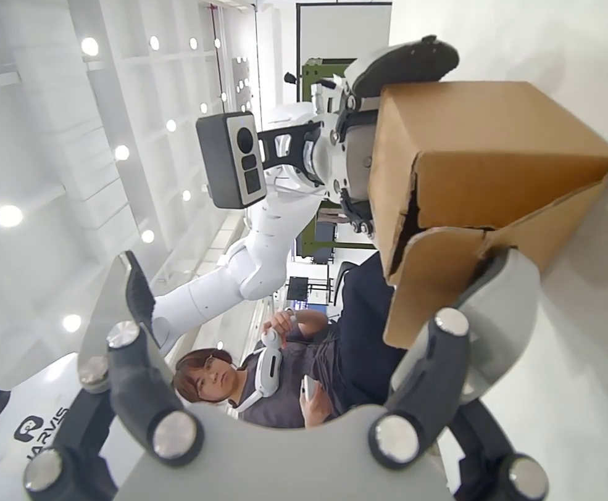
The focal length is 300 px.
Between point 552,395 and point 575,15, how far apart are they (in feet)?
0.574

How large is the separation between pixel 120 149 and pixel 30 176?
1589 mm

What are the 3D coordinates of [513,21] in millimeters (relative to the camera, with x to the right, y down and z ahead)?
(122, -133, 154)

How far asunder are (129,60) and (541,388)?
6436 millimetres

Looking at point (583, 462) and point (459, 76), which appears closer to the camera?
point (583, 462)

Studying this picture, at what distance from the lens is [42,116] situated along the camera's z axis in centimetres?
372.9

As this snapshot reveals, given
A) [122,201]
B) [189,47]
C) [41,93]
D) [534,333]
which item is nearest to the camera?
[534,333]

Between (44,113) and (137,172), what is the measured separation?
63.41 inches

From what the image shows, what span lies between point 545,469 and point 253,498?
169 millimetres

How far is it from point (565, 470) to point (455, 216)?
0.128 m

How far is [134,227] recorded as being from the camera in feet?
17.391

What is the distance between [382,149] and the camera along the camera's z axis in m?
0.166

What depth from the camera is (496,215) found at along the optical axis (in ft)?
0.388

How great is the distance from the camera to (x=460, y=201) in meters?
0.117

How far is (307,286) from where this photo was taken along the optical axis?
19.652 feet

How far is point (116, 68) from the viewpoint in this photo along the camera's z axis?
4447mm

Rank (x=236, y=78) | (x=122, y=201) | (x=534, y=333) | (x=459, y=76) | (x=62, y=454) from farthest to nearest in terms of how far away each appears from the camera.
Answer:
(x=236, y=78), (x=122, y=201), (x=459, y=76), (x=534, y=333), (x=62, y=454)

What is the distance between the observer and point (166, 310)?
56.9 centimetres

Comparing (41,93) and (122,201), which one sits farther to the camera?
(122,201)

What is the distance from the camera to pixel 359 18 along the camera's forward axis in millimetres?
1277

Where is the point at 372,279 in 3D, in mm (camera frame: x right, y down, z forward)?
(155, 66, 699)

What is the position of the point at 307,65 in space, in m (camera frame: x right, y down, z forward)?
(0.004, -0.528, 0.795)

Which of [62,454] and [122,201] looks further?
[122,201]
